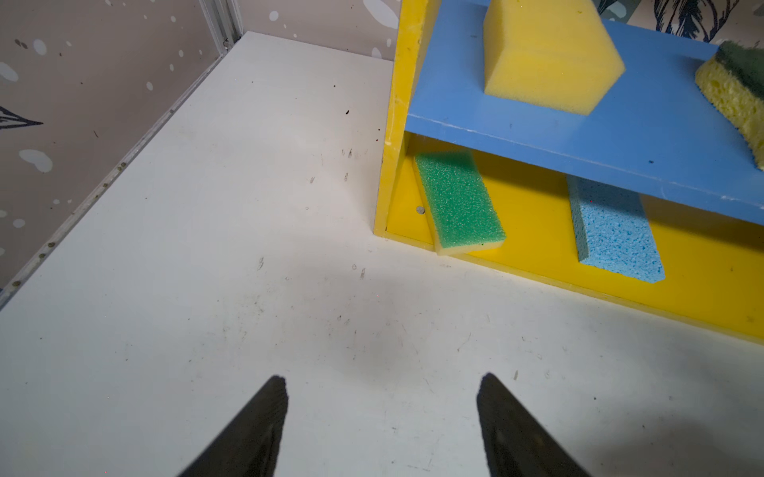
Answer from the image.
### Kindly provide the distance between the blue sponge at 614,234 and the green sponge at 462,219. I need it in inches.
Straight line: 6 inches.

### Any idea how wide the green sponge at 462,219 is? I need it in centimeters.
Approximately 7 centimeters.

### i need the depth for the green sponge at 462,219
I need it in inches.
Around 11 inches.

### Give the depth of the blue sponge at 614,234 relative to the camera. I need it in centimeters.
About 28 centimeters.

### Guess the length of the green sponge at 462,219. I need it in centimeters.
Roughly 11 centimeters at its longest.

